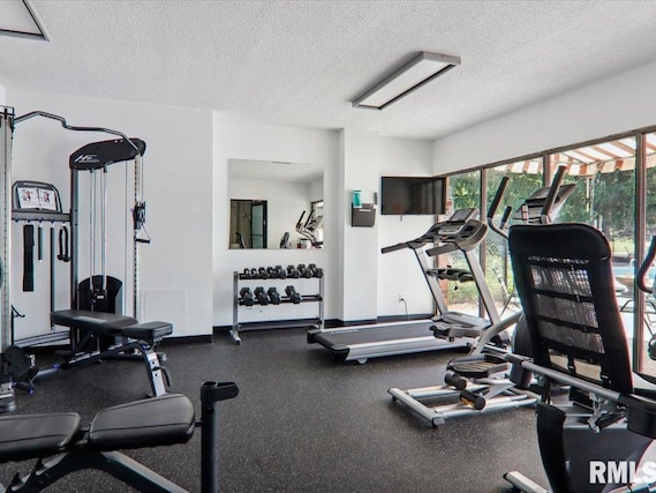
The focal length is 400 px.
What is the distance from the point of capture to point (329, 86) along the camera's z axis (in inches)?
154

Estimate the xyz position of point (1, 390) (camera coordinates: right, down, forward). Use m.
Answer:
(-2.30, 1.01, 2.74)

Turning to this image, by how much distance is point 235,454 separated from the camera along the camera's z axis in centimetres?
223

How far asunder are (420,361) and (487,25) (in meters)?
2.97

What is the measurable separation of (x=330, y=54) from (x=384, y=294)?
3.61 meters

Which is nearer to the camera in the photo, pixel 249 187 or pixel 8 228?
pixel 8 228

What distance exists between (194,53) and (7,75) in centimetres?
193

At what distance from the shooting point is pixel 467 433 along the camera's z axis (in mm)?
2563

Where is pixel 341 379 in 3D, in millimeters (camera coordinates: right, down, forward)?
(118, 1165, 3516)

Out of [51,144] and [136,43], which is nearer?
[136,43]

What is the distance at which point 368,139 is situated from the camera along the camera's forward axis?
5573 mm

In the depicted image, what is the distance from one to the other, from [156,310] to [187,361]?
880 mm

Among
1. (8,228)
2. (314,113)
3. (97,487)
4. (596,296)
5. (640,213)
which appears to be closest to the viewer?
(596,296)

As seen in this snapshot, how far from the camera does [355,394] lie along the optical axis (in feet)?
10.4

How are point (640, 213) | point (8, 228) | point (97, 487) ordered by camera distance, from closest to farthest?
point (97, 487) → point (8, 228) → point (640, 213)

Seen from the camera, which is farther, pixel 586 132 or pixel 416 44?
pixel 586 132

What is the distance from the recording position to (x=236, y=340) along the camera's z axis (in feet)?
15.2

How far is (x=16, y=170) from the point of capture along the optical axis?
397 cm

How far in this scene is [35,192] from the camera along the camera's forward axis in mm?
3666

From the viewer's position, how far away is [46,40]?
9.69 ft

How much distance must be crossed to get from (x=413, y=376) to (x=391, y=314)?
2378mm

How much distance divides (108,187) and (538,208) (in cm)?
413

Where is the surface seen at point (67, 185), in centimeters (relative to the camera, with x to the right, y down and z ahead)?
(-277, -65, 415)
